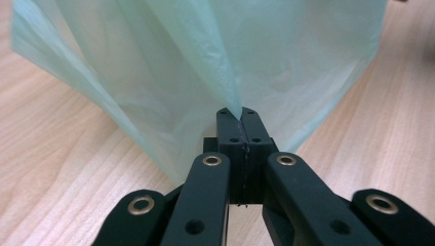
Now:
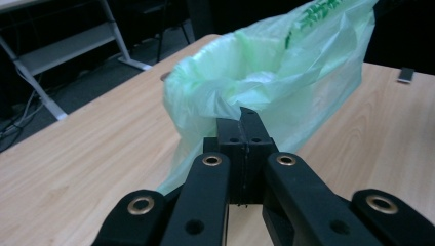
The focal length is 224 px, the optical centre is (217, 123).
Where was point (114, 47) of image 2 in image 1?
out of view
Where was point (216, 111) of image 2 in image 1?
moved
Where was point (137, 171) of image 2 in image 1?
[29, 85]
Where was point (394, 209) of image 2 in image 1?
on the gripper
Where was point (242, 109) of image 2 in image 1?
moved
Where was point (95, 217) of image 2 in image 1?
out of view
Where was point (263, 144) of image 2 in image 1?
on the gripper
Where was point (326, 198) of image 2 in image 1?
on the gripper
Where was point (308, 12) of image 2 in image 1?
out of view
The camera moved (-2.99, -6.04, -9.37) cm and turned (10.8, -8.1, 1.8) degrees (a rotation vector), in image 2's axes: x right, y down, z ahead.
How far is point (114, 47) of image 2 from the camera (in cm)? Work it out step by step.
Match in image 1: out of view, so can't triangulate
Depth ≈ 218.3 cm
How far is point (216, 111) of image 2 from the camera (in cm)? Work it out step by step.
Match in image 1: it moved, so can't triangulate
Depth ≈ 12.6 cm
